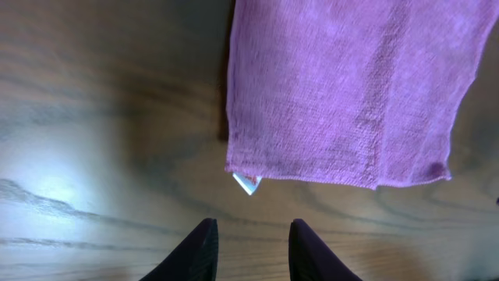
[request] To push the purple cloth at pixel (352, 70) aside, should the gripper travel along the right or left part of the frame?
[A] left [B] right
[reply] B
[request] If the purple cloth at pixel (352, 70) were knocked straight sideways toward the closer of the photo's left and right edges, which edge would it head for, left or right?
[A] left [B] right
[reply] B
